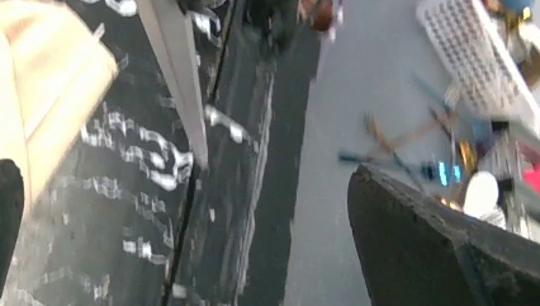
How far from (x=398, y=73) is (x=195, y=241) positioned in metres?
0.422

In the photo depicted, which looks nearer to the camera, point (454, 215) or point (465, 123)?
point (454, 215)

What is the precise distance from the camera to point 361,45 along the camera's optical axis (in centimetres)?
73.9

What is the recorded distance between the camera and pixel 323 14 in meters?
0.693

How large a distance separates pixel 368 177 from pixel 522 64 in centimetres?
88.0

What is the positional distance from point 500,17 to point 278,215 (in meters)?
0.529

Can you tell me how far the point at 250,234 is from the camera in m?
0.528

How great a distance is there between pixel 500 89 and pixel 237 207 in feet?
1.539

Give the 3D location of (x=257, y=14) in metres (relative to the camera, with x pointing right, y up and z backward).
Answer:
(-0.014, 0.156, -0.612)

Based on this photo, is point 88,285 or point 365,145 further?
point 365,145

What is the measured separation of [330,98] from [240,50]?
138 mm

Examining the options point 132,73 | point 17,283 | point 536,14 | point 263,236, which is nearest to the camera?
point 17,283

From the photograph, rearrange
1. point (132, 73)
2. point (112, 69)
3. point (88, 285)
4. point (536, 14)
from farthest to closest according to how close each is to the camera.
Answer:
point (536, 14) → point (132, 73) → point (112, 69) → point (88, 285)

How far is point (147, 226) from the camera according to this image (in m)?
0.454

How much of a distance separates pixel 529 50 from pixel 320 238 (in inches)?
22.15

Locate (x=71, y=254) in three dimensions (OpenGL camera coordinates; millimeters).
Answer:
(-150, -77, -405)

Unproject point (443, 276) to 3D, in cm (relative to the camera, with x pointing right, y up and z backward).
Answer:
(2.9, -2.1, -10.1)

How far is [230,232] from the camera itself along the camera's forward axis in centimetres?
51.3

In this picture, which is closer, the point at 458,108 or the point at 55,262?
the point at 55,262

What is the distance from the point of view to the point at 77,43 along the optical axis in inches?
16.18

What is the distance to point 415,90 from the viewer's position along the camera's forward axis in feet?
2.607

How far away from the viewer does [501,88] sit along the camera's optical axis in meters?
0.807

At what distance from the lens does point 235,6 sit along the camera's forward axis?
595 millimetres
